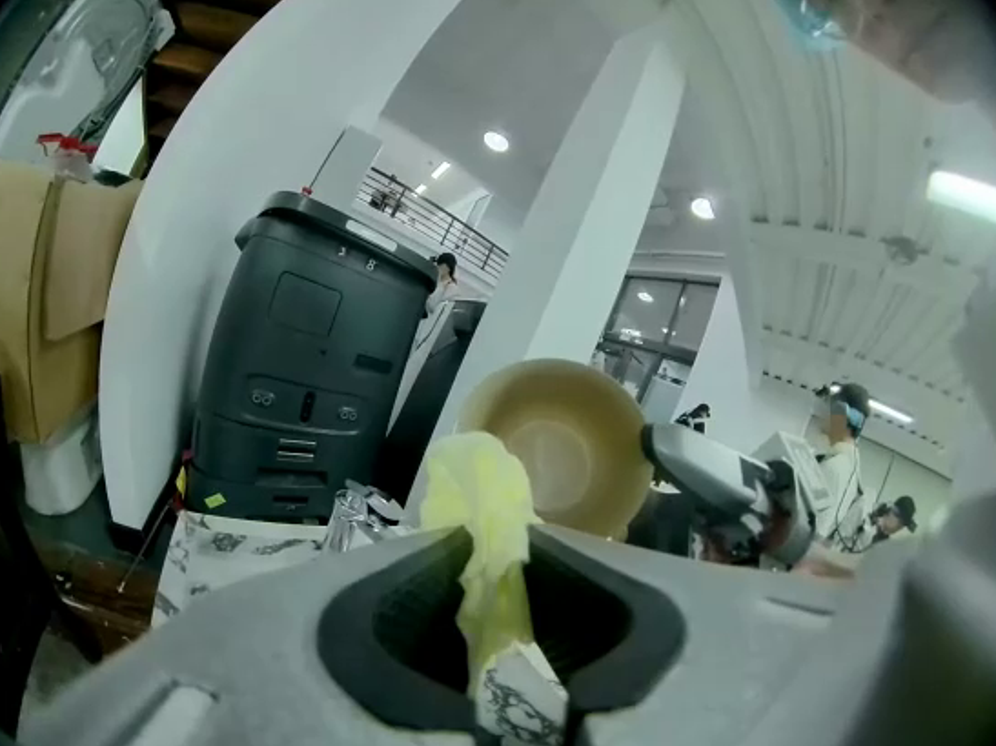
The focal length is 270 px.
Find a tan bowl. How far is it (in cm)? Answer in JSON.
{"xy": [559, 415], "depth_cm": 18.0}
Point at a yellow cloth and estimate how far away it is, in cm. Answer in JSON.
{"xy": [479, 488], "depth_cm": 10.4}
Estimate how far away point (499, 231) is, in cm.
552.4
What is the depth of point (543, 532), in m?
0.094
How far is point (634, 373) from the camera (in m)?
5.764
